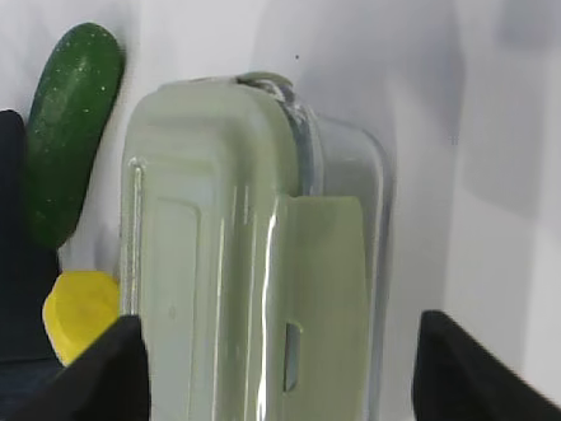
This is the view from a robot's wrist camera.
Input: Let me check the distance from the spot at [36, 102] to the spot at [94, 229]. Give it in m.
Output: Around 0.091 m.
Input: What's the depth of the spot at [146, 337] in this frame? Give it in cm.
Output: Around 21.4 cm.
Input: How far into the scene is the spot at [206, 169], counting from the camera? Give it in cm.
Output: Around 17.5 cm.
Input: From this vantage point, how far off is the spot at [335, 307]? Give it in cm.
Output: Around 16.6 cm.
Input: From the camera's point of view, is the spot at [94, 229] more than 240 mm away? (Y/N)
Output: Y.
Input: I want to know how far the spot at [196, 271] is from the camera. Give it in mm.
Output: Around 182 mm.
